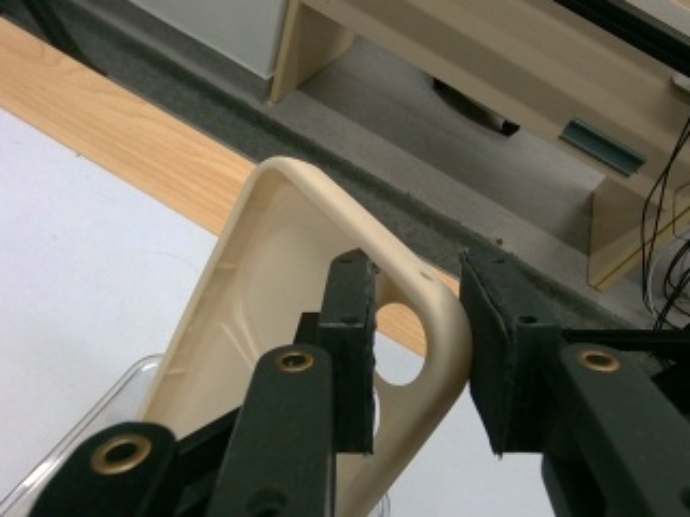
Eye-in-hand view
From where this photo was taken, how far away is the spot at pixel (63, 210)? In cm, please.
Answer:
28.0cm
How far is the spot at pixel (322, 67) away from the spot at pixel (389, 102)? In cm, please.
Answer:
27.5cm
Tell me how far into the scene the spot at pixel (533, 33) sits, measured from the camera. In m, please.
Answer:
1.059m
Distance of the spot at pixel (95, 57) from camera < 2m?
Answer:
yes
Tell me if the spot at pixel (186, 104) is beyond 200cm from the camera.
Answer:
no
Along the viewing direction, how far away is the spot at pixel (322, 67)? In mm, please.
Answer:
1728mm
